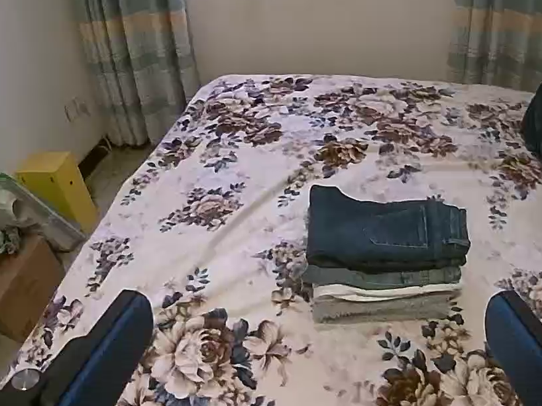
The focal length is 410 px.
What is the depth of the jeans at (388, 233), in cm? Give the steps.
Actual size ≈ 35.4 cm
Edges: (309, 224), (469, 243)
Size in the image = √((469 - 309)² + (243 - 224)²) = 161 px
Distance from the camera = focal length × actual size / size in the image = 410 × 35.4 / 161 = 90.1 cm
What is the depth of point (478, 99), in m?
1.690
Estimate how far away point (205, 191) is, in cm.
127.6
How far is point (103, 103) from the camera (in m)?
2.236
